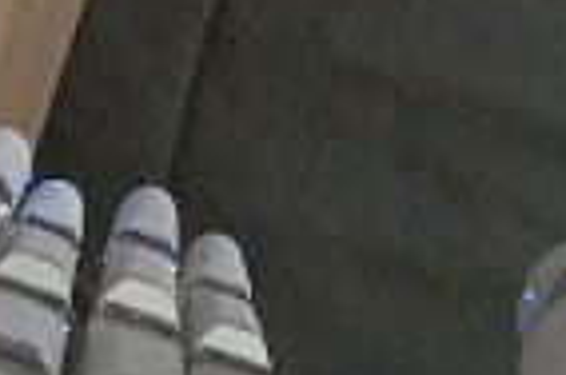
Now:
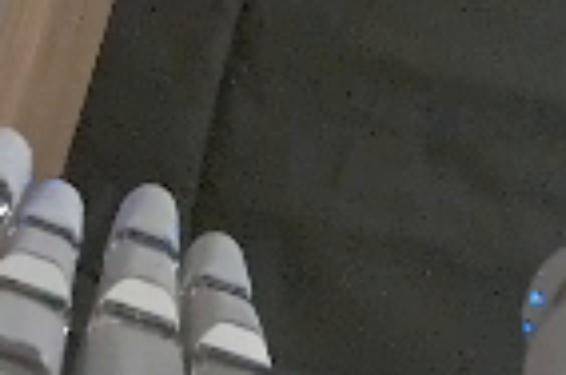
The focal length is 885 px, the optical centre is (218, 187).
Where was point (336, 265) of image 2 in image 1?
[304, 268]
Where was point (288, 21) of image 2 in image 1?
[262, 22]
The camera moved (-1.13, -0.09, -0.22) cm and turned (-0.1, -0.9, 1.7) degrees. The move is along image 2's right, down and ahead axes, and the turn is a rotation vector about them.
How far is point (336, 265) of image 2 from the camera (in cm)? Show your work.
In image 1: (304, 268)
Lens distortion: small, but non-square pixels can throw off triangulation
Estimated depth ≈ 60.0 cm
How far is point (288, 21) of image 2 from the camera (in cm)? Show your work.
In image 1: (262, 22)
Lens distortion: small, but non-square pixels can throw off triangulation
Estimated depth ≈ 59.5 cm
